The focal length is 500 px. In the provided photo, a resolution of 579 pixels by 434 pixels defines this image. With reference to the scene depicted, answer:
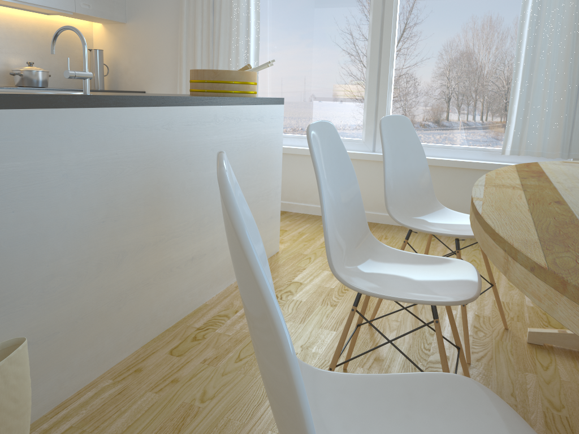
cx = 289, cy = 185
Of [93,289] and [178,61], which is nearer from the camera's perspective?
[93,289]

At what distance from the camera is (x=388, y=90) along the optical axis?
382cm

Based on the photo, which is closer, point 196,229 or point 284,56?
point 196,229

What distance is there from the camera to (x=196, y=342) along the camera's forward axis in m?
1.97

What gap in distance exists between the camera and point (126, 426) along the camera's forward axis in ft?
4.80

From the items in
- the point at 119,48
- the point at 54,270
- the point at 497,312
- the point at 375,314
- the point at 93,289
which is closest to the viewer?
the point at 54,270

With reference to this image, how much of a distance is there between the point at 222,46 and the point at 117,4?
112cm

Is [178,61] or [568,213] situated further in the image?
[178,61]

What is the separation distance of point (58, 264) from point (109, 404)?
472 mm

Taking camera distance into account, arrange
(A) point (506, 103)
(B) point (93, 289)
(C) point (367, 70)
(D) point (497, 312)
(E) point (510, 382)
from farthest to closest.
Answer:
(C) point (367, 70) > (A) point (506, 103) > (D) point (497, 312) > (E) point (510, 382) > (B) point (93, 289)

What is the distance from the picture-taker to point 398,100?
3825mm

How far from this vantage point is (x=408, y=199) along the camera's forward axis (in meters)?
2.22

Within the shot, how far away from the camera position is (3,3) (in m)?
3.59

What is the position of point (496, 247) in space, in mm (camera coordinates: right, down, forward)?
(400, 119, 967)

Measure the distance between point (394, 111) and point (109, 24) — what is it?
273cm

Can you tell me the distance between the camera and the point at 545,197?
52.6 inches

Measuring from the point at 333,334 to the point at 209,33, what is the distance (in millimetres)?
2911

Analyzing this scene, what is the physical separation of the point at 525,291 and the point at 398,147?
4.69 ft

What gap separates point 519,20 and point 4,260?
3.42 meters

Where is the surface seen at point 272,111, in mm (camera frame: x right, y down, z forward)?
(-98, -421, 2832)

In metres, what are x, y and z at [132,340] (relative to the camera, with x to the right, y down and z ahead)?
(-0.59, 0.58, 1.86)

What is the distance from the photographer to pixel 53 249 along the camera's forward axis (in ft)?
4.84

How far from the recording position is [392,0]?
370 centimetres
